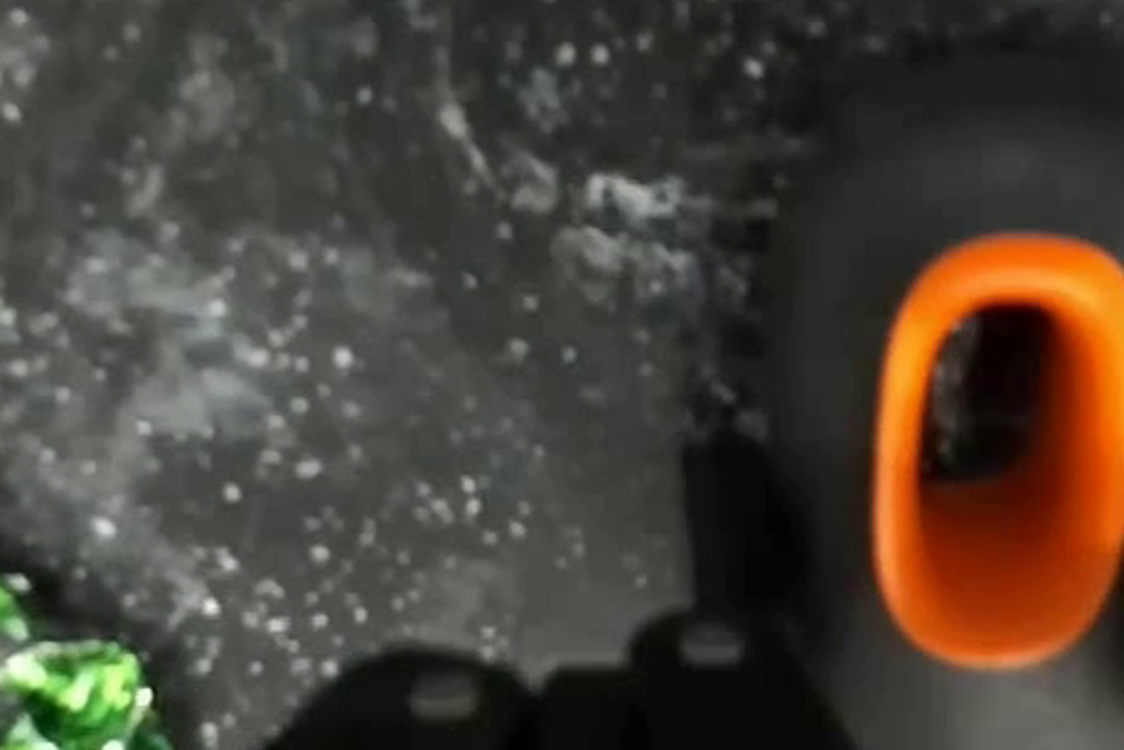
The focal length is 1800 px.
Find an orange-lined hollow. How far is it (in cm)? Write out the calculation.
Location: (994, 549)
Endpoints: (986, 668), (1029, 234)
Size in the image = √((1029 − 986)² + (668 − 234)²) = 436 px
Physical size ≈ 3.5 cm
Distance = focal length × physical size / size in the image = 1800 × 3.5 / 436 = 14.4 cm
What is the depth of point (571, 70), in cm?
15.3
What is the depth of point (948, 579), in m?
0.15
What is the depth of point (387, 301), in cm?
16.5
